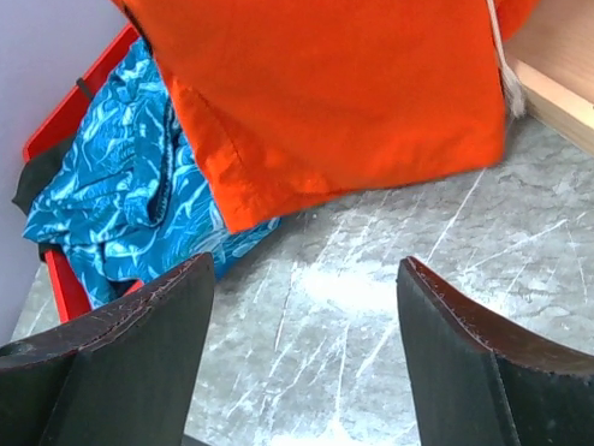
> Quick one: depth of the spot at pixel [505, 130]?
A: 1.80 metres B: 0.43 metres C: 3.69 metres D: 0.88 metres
B
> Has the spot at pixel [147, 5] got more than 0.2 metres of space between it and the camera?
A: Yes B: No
A
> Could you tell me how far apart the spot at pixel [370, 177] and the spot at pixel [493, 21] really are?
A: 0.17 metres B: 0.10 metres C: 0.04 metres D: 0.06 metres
A
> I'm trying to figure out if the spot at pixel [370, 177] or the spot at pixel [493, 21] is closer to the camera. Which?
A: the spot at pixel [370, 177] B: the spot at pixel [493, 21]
B
